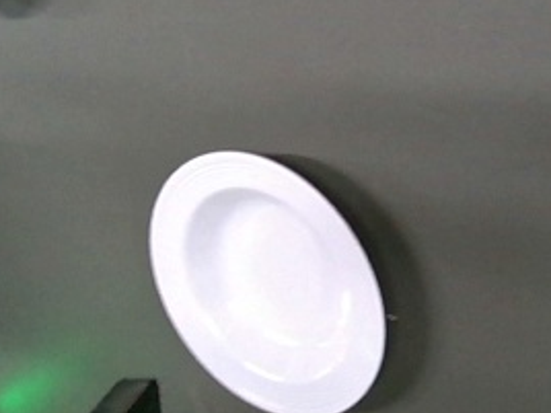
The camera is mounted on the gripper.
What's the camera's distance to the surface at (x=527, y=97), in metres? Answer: 0.460 metres.
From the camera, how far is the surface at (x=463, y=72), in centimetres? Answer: 48.0 centimetres.
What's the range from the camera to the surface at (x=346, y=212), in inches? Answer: 22.9 inches.
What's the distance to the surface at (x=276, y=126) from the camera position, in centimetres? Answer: 59.3 centimetres.
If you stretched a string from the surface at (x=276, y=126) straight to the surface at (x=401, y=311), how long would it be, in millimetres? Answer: 163 millimetres.
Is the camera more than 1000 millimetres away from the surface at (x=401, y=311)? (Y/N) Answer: N.
